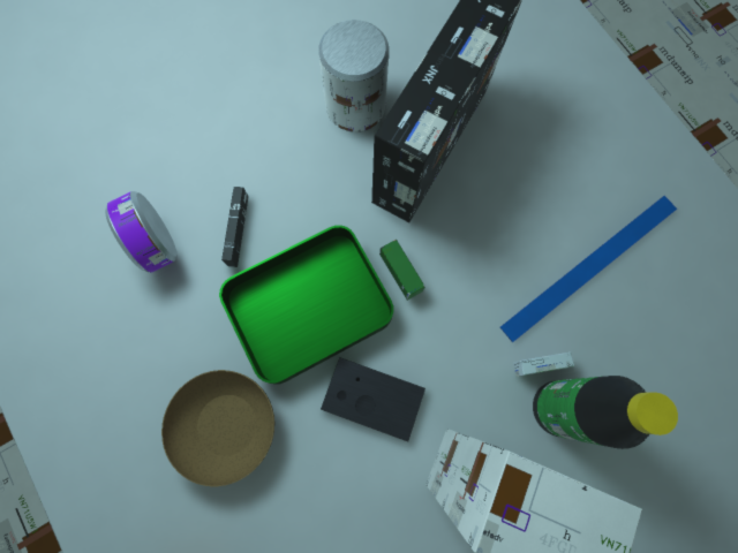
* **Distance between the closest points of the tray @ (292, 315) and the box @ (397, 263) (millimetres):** 18
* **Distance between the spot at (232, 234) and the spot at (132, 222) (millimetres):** 102
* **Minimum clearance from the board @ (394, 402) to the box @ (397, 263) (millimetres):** 86
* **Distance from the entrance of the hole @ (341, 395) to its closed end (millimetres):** 7
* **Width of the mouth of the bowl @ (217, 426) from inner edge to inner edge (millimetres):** 109
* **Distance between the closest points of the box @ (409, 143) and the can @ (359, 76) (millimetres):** 44
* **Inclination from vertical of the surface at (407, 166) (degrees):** 0
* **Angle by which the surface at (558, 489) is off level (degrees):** 0
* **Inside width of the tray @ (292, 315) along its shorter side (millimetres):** 120
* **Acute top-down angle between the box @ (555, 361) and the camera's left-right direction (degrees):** 9
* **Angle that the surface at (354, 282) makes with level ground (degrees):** 0
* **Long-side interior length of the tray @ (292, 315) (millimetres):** 156
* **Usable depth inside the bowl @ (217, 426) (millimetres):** 33
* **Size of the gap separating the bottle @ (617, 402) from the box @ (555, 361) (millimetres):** 11
